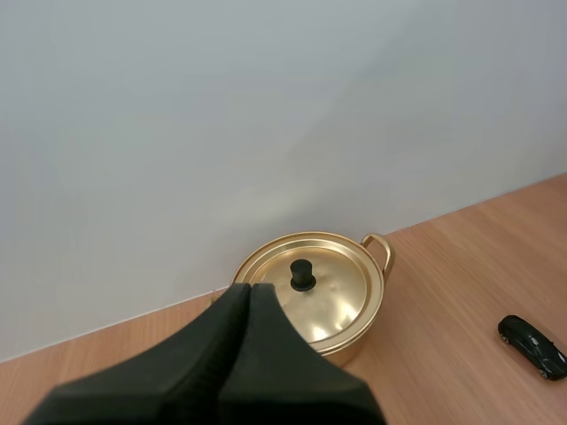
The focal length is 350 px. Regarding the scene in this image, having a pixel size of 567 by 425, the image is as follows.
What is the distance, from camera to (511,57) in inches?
16.77

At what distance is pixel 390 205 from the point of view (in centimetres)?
50.7

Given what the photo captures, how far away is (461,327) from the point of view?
1.276 ft

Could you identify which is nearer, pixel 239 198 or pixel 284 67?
pixel 284 67

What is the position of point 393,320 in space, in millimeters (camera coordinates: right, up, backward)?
(124, -130, -409)

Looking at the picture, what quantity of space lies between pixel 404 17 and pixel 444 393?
1.265 ft

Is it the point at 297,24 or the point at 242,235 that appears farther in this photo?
the point at 242,235

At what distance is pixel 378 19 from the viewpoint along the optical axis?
353 mm

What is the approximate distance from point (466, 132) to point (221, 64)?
0.342m

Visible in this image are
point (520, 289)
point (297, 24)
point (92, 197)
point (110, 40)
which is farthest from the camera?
point (520, 289)

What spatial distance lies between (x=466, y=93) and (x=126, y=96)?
0.398 m

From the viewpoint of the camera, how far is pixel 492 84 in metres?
0.440

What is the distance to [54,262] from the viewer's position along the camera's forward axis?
0.399 metres

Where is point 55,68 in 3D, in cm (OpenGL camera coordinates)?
(-20.2, 12.4, -29.4)

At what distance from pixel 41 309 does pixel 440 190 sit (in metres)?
0.569

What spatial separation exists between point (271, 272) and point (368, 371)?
150mm

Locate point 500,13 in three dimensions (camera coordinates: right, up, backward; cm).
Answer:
(24.1, 22.6, -38.9)

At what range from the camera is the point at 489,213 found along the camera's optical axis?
1.743 feet

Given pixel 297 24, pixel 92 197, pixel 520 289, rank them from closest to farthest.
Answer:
pixel 297 24 → pixel 92 197 → pixel 520 289

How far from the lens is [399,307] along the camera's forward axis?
423mm

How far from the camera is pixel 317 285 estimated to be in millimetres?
374

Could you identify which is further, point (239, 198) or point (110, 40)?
point (239, 198)

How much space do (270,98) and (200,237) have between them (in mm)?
194
